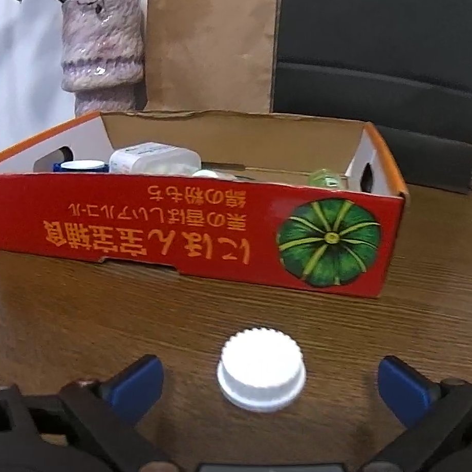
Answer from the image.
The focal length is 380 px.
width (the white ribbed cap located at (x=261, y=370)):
4.0 cm
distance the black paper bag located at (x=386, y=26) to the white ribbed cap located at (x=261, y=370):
39.7 cm
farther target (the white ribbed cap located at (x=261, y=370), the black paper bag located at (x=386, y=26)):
the black paper bag
